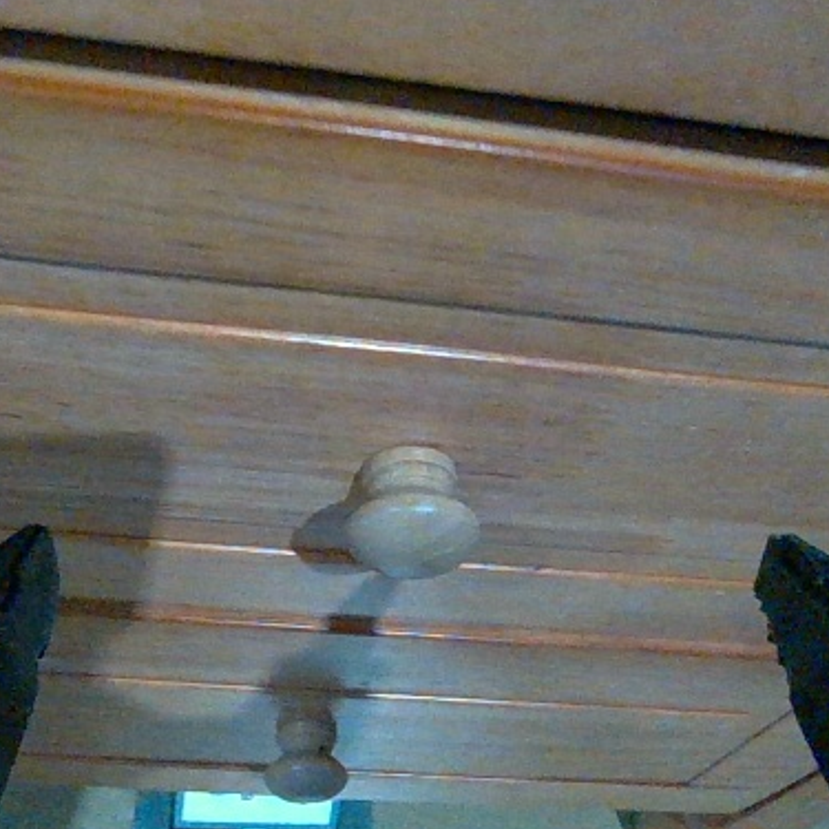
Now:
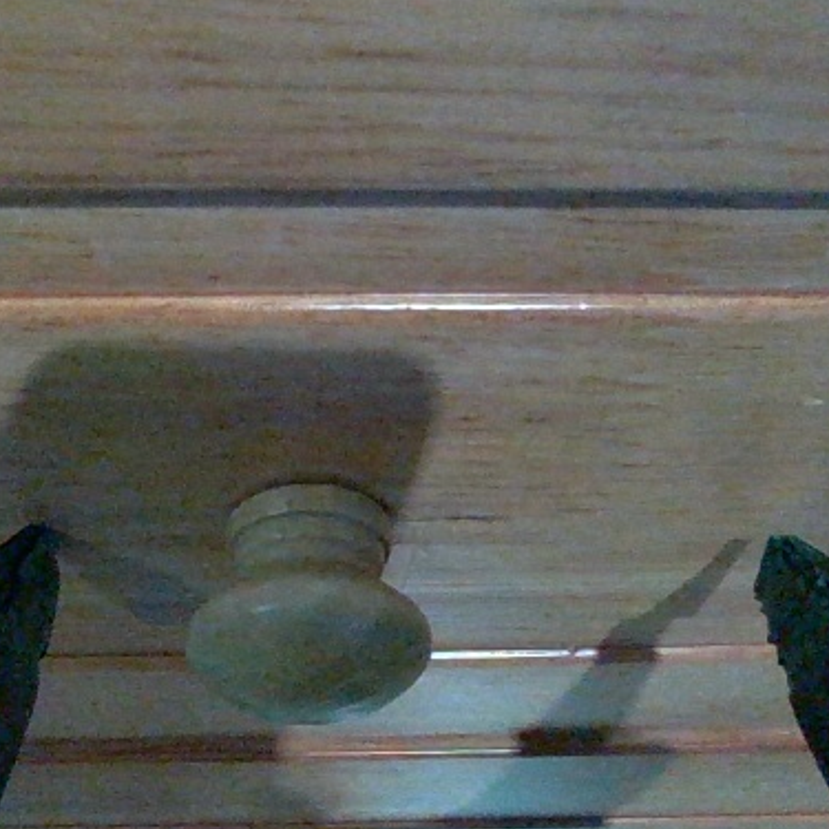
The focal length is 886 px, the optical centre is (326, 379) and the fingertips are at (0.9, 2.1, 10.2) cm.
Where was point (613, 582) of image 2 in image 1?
[571, 524]
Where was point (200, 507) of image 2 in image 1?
[350, 454]
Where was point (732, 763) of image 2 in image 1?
[616, 659]
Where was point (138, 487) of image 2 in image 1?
[321, 438]
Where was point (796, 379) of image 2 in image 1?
[685, 415]
